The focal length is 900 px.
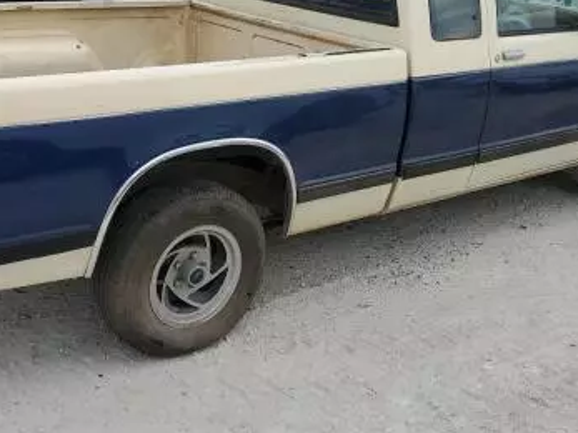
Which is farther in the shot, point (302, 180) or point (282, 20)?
point (282, 20)

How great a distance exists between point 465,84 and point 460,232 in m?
1.16

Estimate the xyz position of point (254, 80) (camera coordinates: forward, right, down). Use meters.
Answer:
(3.41, -0.13, -0.52)

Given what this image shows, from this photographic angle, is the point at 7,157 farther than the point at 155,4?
No

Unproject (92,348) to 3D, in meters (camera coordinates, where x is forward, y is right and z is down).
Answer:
(3.66, -0.80, 0.54)

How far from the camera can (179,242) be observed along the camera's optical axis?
11.3 feet

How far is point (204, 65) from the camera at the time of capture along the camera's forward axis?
333 centimetres

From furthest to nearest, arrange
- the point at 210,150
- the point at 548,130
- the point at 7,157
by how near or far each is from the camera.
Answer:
the point at 548,130
the point at 210,150
the point at 7,157

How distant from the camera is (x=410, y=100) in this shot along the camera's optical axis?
4.00 metres

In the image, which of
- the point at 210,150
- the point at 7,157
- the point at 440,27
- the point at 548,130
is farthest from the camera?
the point at 548,130

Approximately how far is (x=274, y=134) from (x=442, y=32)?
1069 millimetres

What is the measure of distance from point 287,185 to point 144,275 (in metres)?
0.75

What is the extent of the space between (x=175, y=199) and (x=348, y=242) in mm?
1714

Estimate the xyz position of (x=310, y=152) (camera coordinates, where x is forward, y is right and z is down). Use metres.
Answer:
(3.71, 0.09, -0.26)

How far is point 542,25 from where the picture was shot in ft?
15.4

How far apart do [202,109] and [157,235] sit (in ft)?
1.62

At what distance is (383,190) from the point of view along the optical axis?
413 centimetres

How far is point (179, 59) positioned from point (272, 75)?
1.90 m

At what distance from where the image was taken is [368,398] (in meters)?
3.49

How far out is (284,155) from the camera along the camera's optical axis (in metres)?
3.62

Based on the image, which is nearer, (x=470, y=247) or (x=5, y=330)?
(x=5, y=330)

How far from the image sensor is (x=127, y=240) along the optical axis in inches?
129

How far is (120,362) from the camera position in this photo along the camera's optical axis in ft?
11.8
